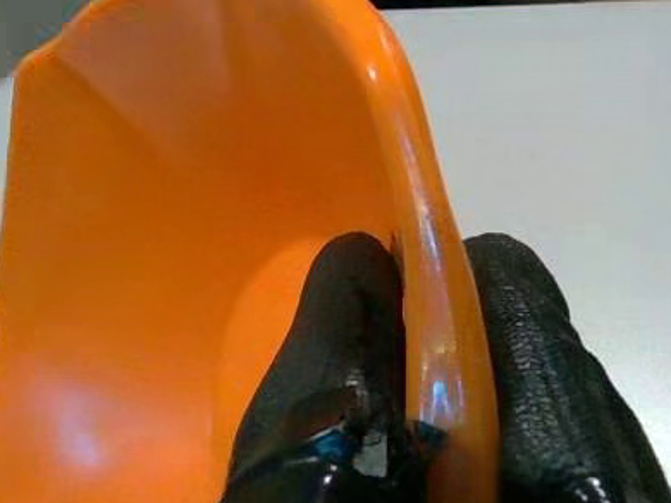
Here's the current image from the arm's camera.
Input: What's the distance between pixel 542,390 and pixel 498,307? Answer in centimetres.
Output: Best guess: 1.1 cm.
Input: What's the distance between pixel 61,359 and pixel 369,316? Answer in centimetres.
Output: Best guess: 14.9 cm.
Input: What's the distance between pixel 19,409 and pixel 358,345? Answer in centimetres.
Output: Best guess: 16.1 cm.
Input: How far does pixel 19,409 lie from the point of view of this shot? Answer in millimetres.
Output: Somewhere near 199 mm.
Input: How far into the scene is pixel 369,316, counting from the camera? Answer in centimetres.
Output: I'd say 7.2 cm.
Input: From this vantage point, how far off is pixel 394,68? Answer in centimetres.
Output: Close to 7.5 cm.
